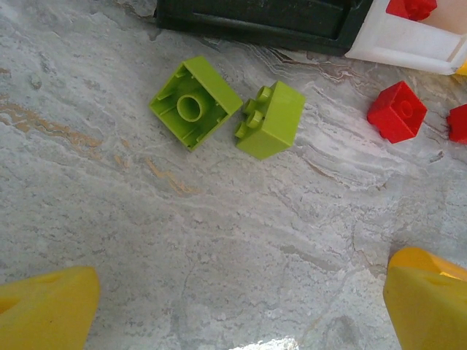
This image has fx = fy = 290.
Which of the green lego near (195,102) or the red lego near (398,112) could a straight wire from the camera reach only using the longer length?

The red lego

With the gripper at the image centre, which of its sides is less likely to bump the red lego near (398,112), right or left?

Left

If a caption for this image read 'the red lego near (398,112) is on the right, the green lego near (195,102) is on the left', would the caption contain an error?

No

